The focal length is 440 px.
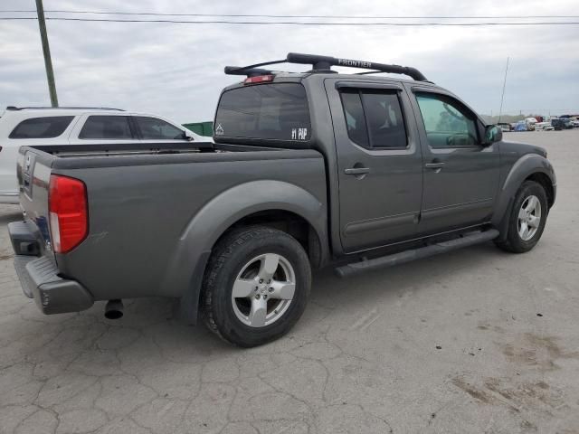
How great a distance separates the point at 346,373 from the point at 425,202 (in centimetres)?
175

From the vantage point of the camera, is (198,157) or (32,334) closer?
(198,157)

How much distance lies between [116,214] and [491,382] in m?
2.29

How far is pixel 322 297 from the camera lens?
12.5 ft

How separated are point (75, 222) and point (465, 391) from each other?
7.49 ft

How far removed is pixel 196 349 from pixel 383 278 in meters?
1.99

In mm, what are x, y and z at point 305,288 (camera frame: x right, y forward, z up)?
(111, 3094, -504)

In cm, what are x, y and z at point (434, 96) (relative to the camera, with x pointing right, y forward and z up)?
(131, 399, 109)

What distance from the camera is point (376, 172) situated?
3391 mm

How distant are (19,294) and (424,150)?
3772 millimetres

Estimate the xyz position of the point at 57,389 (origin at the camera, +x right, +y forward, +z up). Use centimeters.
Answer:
(-133, 253, -99)

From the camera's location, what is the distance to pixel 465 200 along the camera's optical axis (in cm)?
411

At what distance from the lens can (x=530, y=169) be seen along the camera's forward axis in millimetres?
4609

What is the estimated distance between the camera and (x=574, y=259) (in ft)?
15.2

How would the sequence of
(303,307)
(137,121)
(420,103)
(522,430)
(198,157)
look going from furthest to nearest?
(137,121)
(420,103)
(303,307)
(198,157)
(522,430)

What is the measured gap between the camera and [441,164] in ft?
12.5

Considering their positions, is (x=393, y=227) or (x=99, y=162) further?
(x=393, y=227)

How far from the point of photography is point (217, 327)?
9.04 ft

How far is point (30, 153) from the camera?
9.35 ft

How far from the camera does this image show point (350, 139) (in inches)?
130

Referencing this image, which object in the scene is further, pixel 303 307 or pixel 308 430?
pixel 303 307

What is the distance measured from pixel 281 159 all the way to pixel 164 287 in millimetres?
1109

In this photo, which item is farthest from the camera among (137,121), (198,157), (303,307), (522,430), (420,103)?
(137,121)
